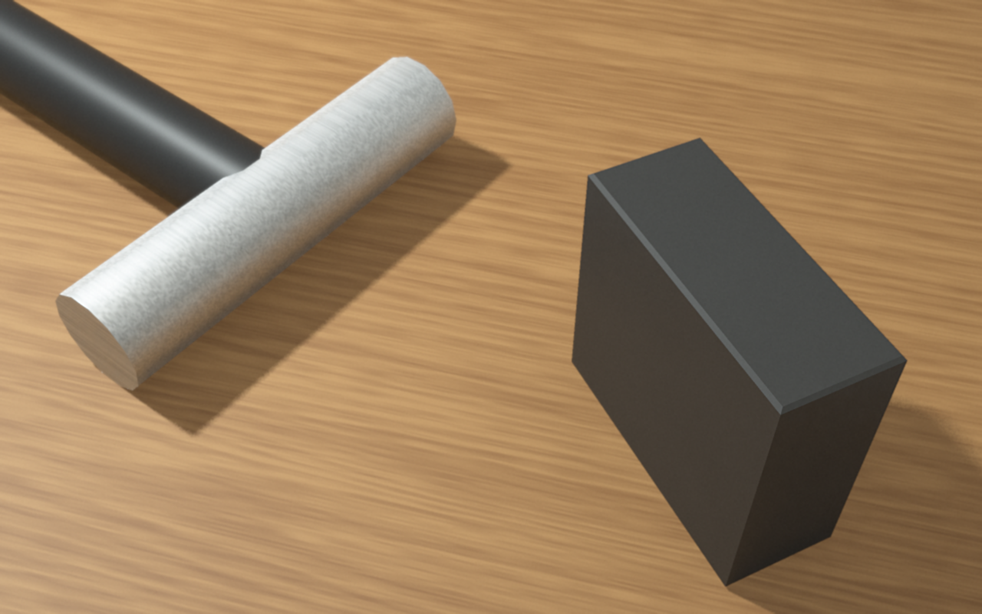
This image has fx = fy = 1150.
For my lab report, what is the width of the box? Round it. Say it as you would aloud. Eight centimetres.
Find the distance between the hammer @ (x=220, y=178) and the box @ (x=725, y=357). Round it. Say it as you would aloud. Fourteen centimetres.
